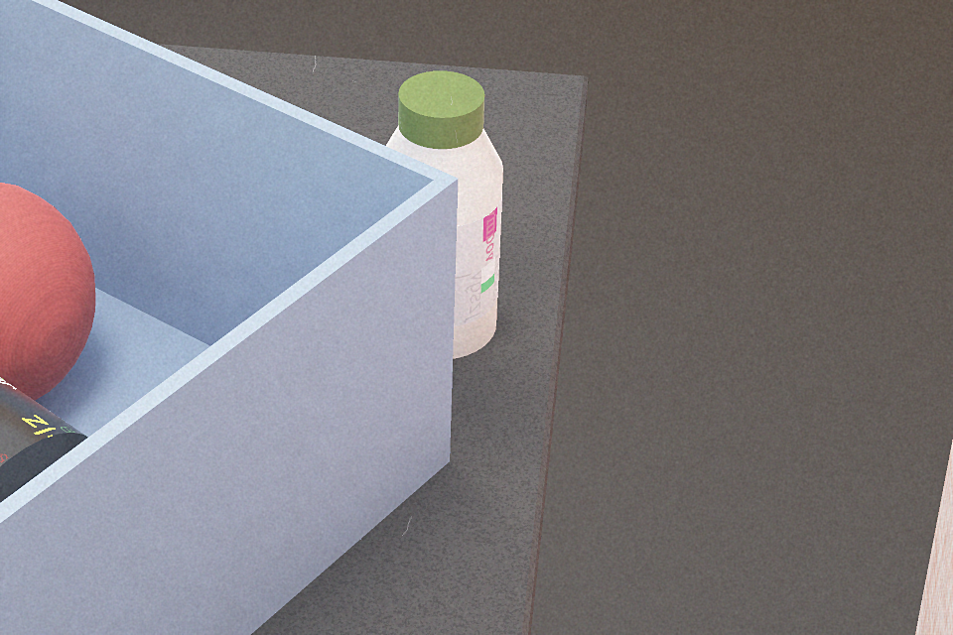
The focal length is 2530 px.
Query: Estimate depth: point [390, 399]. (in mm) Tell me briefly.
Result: Maybe 828 mm.
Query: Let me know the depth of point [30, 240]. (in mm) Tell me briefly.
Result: Looks like 847 mm.
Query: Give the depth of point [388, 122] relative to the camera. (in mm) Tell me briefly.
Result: 1047 mm from the camera.
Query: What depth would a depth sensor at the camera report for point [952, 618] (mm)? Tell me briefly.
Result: It's roughly 1152 mm from the lens.
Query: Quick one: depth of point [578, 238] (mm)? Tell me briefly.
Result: About 2179 mm.
